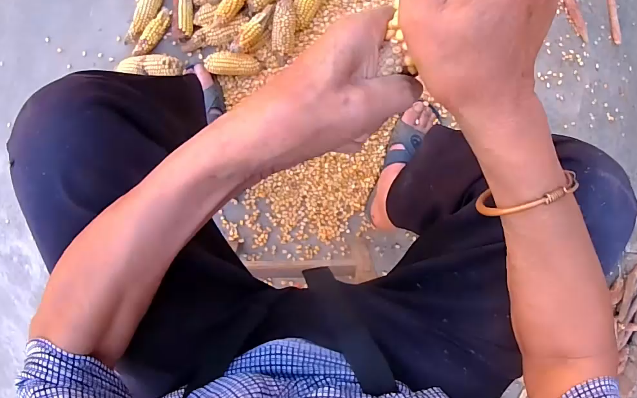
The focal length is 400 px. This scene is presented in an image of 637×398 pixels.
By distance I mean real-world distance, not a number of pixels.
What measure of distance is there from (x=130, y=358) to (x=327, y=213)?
0.49 metres

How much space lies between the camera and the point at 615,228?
257 mm

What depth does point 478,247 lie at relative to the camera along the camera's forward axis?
12.97 inches

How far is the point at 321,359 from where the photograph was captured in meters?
0.34

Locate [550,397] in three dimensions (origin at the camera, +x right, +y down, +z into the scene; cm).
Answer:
(18.0, 16.7, 25.4)

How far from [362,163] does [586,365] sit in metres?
0.55

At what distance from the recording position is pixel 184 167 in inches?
8.12

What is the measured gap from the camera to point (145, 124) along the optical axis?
298 millimetres

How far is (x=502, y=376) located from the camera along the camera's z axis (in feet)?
1.12

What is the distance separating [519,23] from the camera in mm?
160

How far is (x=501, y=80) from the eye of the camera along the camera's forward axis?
0.582ft

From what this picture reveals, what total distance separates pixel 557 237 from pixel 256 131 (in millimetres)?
190

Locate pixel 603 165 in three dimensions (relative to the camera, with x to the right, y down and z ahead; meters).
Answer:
(0.230, -0.027, 0.262)

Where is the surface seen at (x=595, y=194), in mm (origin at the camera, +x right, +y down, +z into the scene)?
(216, -2, 258)

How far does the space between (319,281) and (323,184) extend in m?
0.33

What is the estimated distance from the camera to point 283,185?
74.0 cm

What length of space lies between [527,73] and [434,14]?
0.06m
